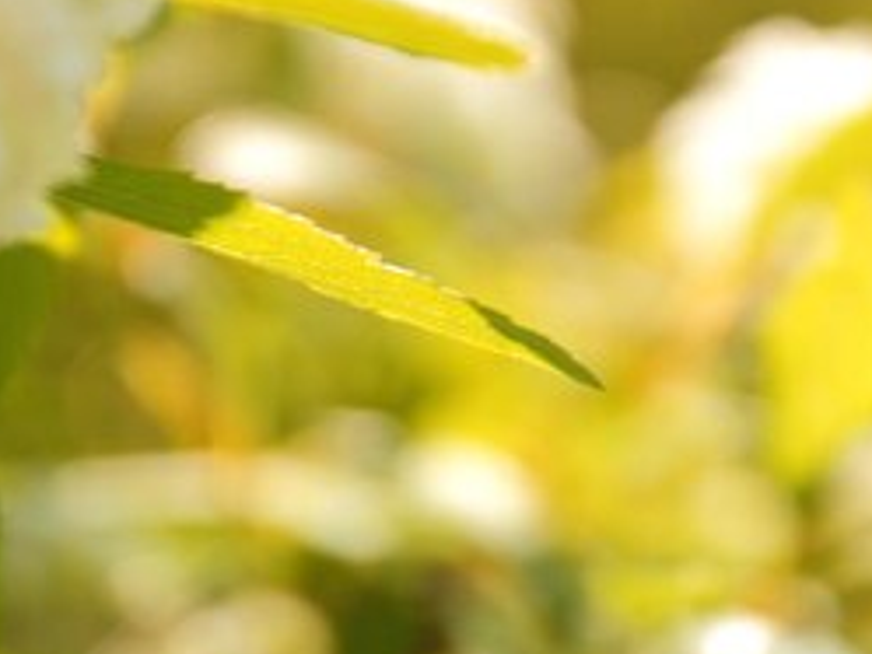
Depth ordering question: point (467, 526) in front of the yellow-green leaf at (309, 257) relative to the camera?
No.

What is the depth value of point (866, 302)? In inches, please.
Approx. 18.2 inches.

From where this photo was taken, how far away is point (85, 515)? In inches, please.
Approx. 19.0 inches.

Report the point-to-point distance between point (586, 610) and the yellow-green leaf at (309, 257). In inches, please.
Approx. 6.6 inches.

